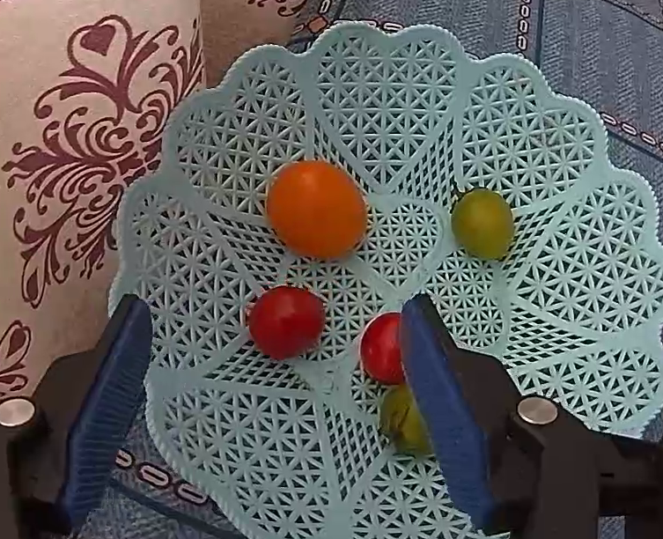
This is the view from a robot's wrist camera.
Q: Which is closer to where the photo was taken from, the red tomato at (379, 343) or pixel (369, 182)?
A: red tomato at (379, 343)
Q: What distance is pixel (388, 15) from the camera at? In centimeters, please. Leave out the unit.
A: 28.9
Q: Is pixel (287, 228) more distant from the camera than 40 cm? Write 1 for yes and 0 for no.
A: 0
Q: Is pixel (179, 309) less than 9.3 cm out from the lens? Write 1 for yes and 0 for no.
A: 0
